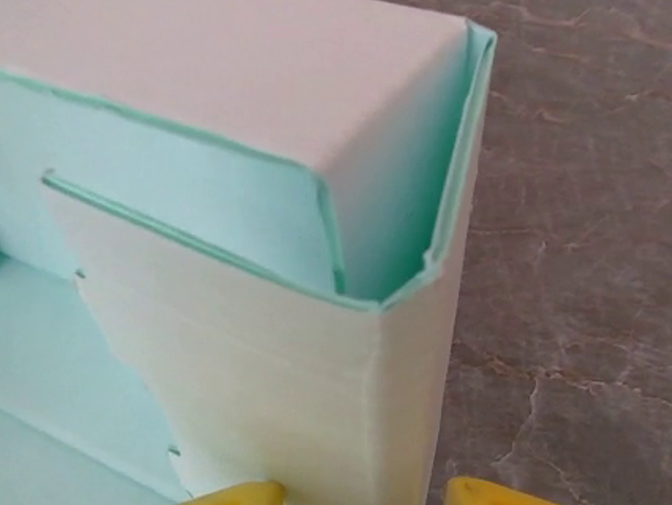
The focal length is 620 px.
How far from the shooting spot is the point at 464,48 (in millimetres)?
81

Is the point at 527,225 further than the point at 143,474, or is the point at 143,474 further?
the point at 527,225

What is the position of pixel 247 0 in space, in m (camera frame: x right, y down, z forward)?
(-0.012, -0.035, 0.088)

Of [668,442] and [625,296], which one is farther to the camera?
[625,296]

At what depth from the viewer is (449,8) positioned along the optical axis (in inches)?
13.14

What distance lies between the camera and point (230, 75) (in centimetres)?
7.5

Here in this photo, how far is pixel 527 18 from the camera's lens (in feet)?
1.077

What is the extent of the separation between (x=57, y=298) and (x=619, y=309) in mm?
215

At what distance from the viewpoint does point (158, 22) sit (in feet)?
0.279

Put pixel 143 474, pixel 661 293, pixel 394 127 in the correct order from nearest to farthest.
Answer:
pixel 394 127
pixel 143 474
pixel 661 293

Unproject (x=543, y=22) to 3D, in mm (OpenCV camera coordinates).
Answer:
(110, -122, 326)

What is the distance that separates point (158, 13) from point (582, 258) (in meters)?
0.227

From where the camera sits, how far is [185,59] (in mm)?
78

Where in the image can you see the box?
(263, 358)

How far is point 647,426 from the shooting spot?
23.5 cm

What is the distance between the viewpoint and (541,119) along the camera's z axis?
0.985ft

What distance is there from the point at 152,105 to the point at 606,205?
0.826 feet

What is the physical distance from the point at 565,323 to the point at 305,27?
0.210m
